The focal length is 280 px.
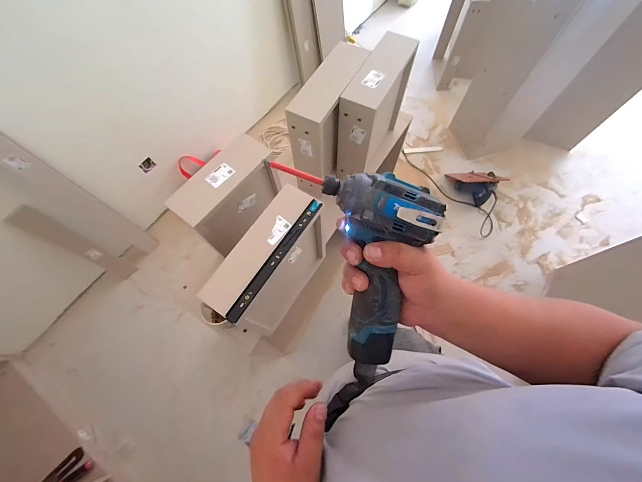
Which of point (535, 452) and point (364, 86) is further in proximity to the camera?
point (364, 86)

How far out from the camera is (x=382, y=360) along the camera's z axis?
0.315 meters

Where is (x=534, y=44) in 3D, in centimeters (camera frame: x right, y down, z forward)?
(95.5, -88.1, 126.4)

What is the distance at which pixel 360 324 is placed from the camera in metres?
0.307

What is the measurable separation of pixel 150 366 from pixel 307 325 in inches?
33.43

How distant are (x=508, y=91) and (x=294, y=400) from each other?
5.609 ft

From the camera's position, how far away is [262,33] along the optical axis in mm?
1871

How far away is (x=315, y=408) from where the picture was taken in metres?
0.315

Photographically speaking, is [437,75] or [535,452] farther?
[437,75]

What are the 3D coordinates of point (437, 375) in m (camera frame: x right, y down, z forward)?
(0.149, 0.171, 0.361)

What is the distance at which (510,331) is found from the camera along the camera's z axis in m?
0.317

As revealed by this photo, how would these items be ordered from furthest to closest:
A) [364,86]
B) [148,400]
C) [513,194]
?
[513,194]
[148,400]
[364,86]

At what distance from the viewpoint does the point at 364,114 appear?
2.372 ft

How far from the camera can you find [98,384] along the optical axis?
4.375ft

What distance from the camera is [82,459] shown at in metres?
1.205

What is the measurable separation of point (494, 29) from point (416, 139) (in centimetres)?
66.8

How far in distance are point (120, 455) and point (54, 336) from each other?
66.4 cm

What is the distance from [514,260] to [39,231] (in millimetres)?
2350

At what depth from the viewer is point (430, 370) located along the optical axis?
1.231ft

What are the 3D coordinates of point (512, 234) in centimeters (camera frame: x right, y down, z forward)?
(109.4, -3.5, 161.3)

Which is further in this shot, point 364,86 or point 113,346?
point 113,346

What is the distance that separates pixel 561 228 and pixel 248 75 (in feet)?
7.647

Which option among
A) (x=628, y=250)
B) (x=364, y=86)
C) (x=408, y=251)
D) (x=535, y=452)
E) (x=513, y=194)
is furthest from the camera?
(x=513, y=194)
